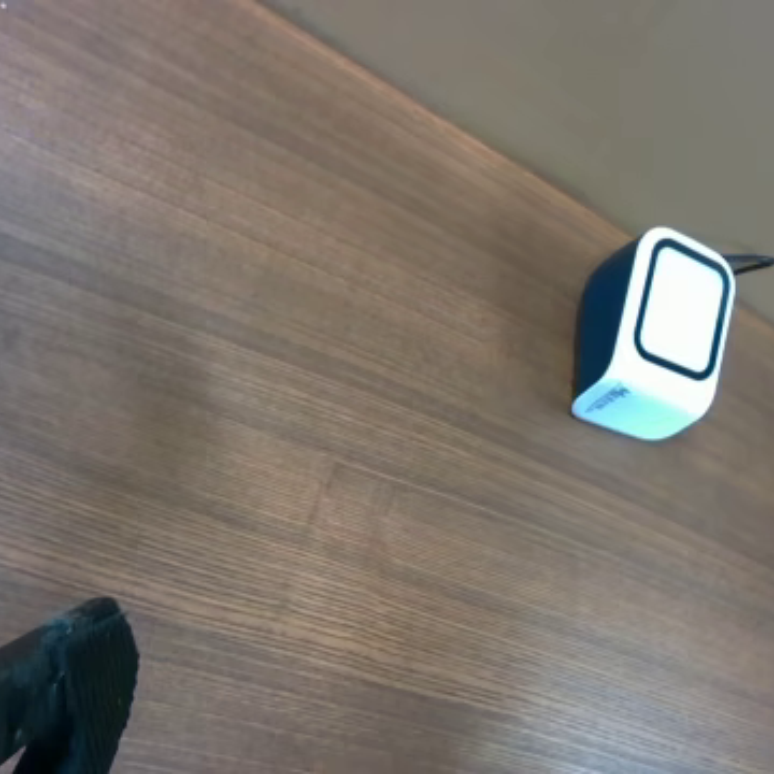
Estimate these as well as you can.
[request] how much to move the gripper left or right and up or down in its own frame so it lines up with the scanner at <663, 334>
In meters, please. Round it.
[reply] right: 0.12, down: 0.10
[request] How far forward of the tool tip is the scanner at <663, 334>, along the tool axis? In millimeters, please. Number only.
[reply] 354
